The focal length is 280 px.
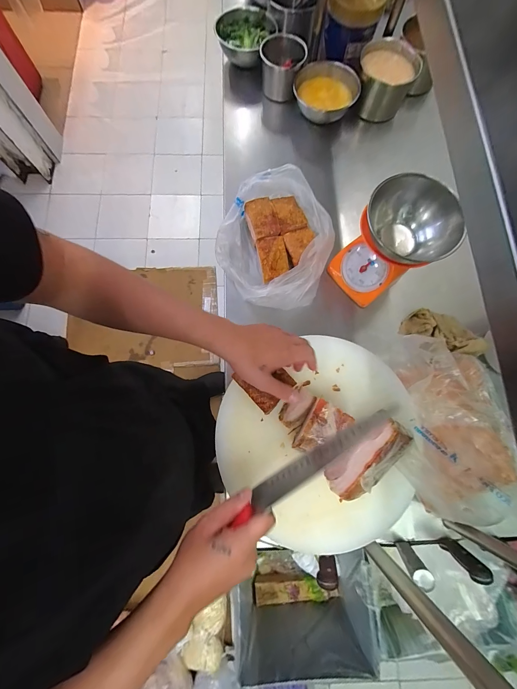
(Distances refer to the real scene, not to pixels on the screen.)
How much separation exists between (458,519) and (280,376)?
0.39 metres

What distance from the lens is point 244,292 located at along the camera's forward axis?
23.16 inches

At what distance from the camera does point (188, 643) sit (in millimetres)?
1132

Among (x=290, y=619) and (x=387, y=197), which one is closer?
(x=387, y=197)

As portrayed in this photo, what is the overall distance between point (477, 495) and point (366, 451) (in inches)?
9.85

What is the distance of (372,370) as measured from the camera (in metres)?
0.51

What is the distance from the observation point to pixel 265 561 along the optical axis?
100.8 centimetres

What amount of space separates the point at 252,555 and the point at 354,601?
80.5 cm

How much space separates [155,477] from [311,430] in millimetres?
231

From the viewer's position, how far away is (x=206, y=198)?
1.75 meters

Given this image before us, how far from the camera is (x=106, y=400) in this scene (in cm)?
28.8

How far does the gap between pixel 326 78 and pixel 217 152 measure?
125.3 cm

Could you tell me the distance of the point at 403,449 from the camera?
17.37 inches

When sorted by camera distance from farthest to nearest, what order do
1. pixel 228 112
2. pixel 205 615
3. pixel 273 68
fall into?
pixel 205 615, pixel 228 112, pixel 273 68

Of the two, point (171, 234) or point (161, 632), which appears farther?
point (171, 234)

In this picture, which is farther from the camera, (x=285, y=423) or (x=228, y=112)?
(x=228, y=112)

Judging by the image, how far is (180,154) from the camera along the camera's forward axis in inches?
73.31

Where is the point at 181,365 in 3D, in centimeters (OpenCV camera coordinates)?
(-40.9, 10.9, 148.7)

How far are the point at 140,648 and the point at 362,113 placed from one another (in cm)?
114.9

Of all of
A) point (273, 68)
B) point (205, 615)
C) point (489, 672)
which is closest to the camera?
point (489, 672)

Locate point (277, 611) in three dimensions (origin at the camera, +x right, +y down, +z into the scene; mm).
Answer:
(61, 845, 889)

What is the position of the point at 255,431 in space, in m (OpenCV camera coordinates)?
(-0.006, 0.155, 0.497)

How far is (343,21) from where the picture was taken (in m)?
0.70
